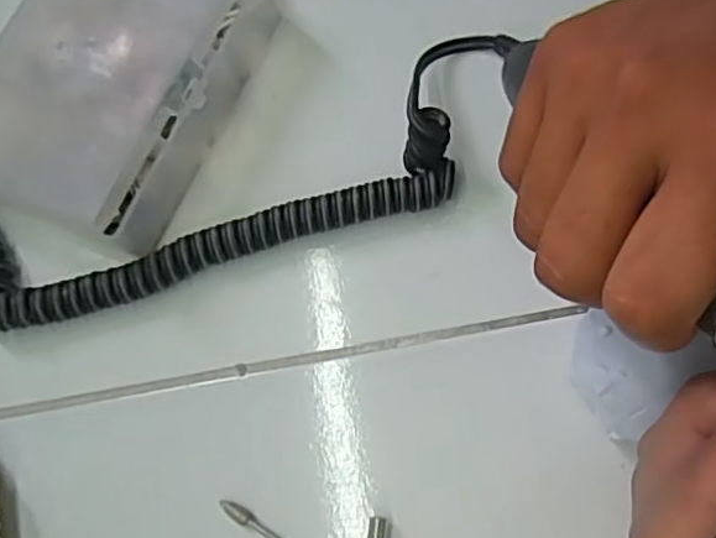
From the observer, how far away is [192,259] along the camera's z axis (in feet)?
0.909

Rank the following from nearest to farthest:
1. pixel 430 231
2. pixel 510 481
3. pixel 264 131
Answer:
pixel 510 481 → pixel 430 231 → pixel 264 131

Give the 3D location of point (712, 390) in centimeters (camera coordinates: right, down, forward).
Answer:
(8.4, 2.9, 16.0)

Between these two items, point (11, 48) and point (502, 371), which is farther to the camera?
point (11, 48)

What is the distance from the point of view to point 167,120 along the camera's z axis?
267 millimetres

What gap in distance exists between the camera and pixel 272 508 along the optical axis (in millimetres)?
254

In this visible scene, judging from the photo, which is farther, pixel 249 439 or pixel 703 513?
pixel 249 439

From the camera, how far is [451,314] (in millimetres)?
264

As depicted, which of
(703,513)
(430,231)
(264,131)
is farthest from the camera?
(264,131)

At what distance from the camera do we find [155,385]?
0.905 ft

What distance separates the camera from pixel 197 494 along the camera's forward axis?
26.0 centimetres

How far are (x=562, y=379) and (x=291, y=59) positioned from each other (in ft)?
0.551

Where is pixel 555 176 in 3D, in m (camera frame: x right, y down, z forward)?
(0.053, -0.025, 0.189)

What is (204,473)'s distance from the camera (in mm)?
262

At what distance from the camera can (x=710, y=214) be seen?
14.9 cm

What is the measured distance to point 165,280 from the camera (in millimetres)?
279

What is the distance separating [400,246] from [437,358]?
1.73 inches

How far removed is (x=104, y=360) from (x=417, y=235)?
0.120 meters

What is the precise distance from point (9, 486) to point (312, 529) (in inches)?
4.12

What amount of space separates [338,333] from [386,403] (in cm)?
3.1

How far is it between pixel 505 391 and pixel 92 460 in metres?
0.144

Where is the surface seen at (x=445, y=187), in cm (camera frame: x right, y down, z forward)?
(3.3, -3.0, 26.8)

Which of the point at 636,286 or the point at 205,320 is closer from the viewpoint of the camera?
the point at 636,286
